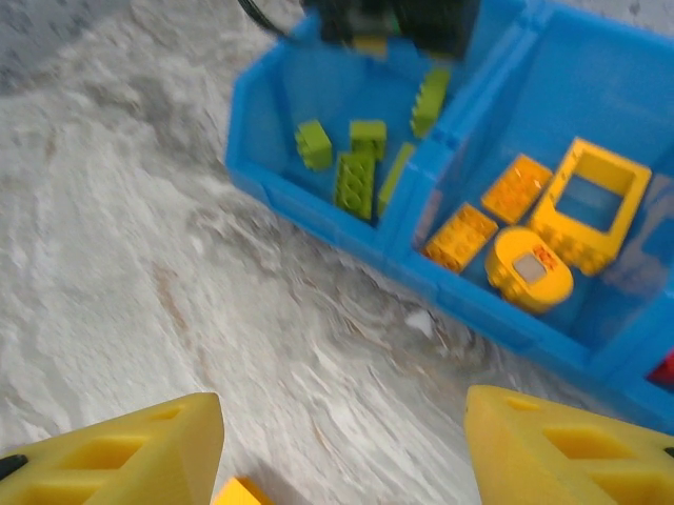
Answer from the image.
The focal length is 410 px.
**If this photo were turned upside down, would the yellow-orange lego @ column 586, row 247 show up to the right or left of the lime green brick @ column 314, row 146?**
Left.

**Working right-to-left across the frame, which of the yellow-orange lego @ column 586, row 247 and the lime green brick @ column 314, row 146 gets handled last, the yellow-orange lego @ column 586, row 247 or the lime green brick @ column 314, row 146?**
The lime green brick.

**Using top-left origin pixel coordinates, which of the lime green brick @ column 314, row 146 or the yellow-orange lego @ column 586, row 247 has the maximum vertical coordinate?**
The yellow-orange lego.

